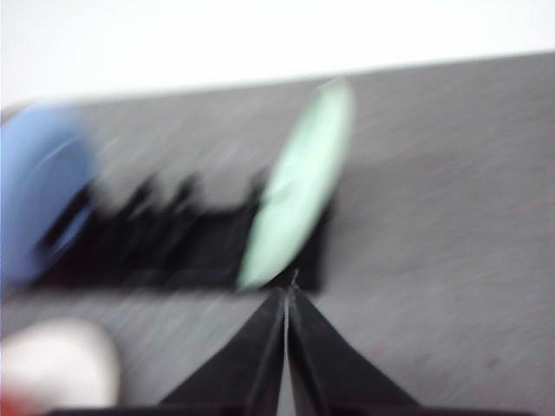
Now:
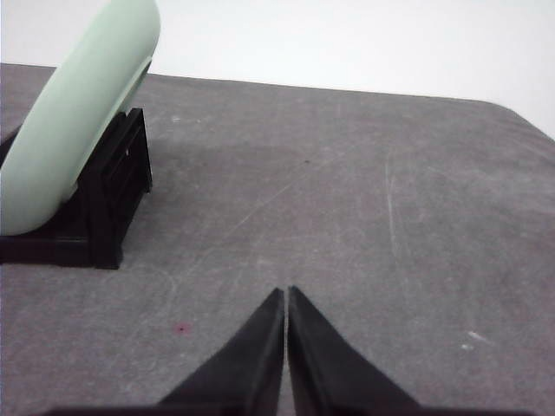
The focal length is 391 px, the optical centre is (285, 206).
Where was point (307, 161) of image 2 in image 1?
[470, 166]
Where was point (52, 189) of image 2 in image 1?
[287, 260]
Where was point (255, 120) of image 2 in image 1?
[411, 119]
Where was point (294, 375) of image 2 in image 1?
on the gripper
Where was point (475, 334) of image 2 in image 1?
out of view
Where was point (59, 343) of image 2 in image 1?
hidden
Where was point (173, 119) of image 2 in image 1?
hidden
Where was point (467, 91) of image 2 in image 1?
out of view
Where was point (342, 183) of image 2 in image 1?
[509, 191]
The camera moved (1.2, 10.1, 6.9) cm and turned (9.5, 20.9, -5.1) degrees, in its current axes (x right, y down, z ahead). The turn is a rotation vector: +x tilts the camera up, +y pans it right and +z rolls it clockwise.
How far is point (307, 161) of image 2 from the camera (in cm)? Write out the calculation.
Same point in image 1: (470, 166)
Lens distortion: small
Corrected for the turn = (470, 166) rotated by (-9.5, -20.9, 5.1) degrees = (315, 241)
Disparity in y = 241 - 161 = 80 px
Pixels from centre = 241 - 206 = 35 px
Depth = (focal length * move down - pixels from centre * move ahead) / disparity = (391 * 10.1 - 35 * 6.9) / 80 = (3949.1 - 241.5) / 80 = 3707.6 / 80 = 46.3 cm
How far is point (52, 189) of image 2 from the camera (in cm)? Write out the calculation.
Same point in image 1: (287, 260)
Lens distortion: small
Corrected for the turn = (287, 260) rotated by (-9.5, -20.9, 5.1) degrees = (126, 329)
Disparity in y = 329 - 189 = 140 px
Pixels from centre = 329 - 206 = 123 px
Depth = (focal length * move down - pixels from centre * move ahead) / disparity = (391 * 10.1 - 123 * 6.9) / 140 = (3949.1 - 848.7) / 140 = 3100.4 / 140 = 22.1 cm
